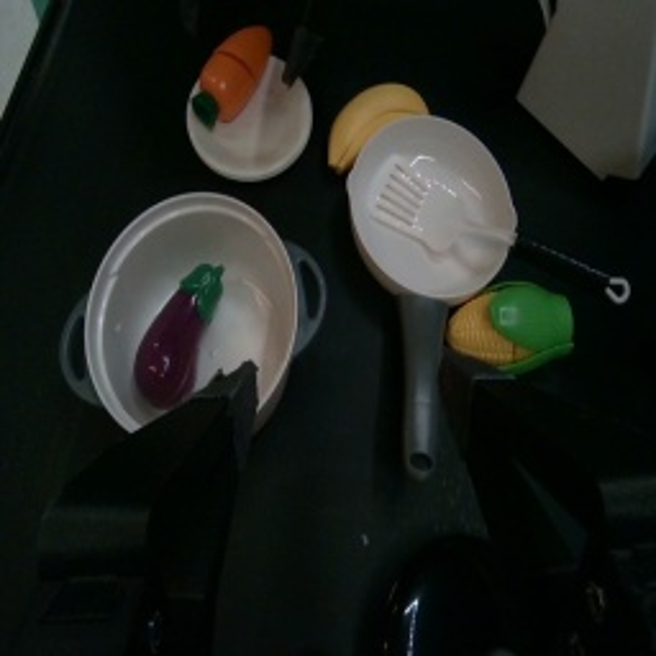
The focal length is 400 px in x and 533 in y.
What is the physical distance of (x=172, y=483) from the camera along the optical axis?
8.0 centimetres

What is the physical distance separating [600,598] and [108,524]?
89 millimetres

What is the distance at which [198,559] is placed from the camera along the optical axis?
0.104 metres

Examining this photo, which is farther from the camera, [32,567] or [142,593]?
[32,567]

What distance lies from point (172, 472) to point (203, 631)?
1.55 inches

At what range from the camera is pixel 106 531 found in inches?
2.76

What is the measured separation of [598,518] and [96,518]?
0.090 metres

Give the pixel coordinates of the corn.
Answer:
[511,321]

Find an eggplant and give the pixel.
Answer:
(183, 331)

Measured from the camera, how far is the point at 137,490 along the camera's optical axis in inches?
2.95

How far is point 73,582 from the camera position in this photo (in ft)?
0.229

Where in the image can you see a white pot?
[116, 336]

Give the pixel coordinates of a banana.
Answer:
(377, 116)

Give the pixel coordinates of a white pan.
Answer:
[418, 147]

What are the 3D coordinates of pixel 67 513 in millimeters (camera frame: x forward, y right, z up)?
(71, -46, -25)

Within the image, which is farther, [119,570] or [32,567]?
[32,567]

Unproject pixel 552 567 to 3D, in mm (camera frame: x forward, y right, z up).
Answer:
(101, 57, -46)

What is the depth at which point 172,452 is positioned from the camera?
3.42 inches

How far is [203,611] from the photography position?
9.9cm

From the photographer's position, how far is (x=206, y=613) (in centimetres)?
10.0
